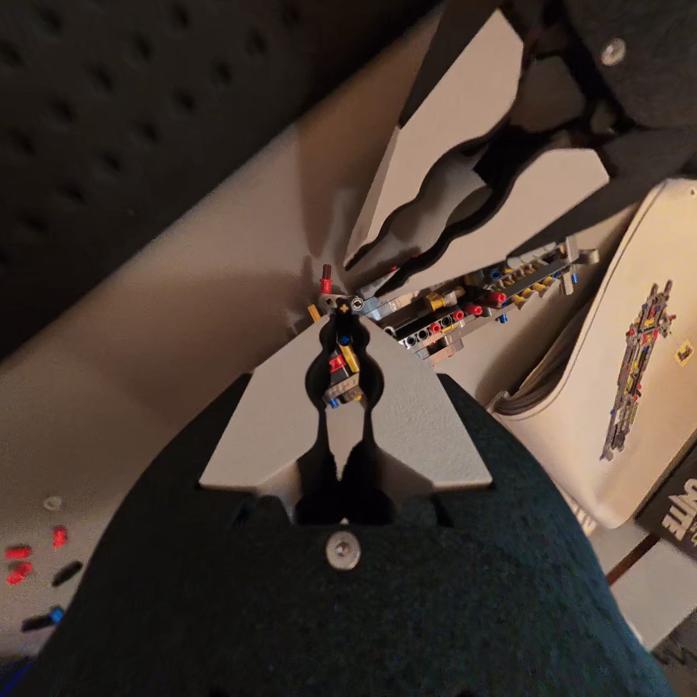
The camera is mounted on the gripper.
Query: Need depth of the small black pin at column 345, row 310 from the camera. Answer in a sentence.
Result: I'd estimate 147 millimetres.
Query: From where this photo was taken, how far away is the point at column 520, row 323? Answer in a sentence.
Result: The point at column 520, row 323 sits about 222 millimetres away.
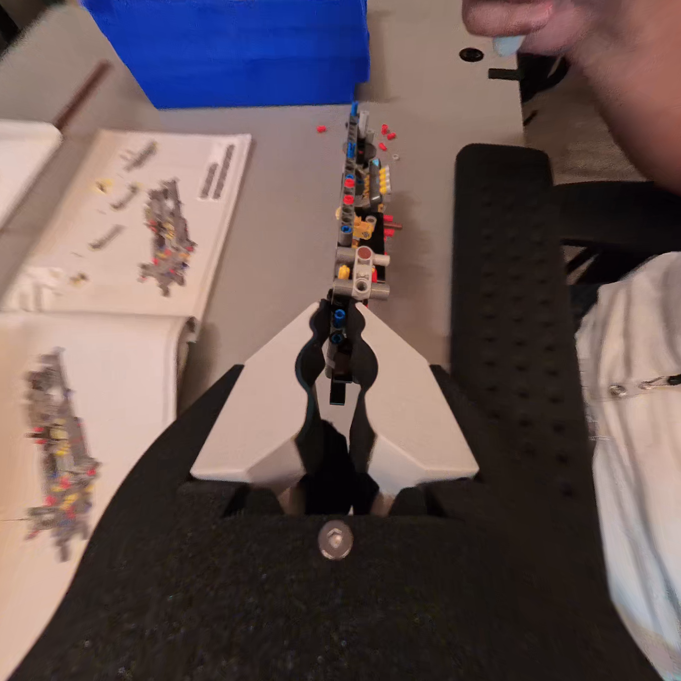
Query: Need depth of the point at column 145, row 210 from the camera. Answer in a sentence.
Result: I'd estimate 313 millimetres.
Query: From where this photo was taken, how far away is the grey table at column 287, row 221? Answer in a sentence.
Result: The grey table at column 287, row 221 sits about 309 millimetres away.
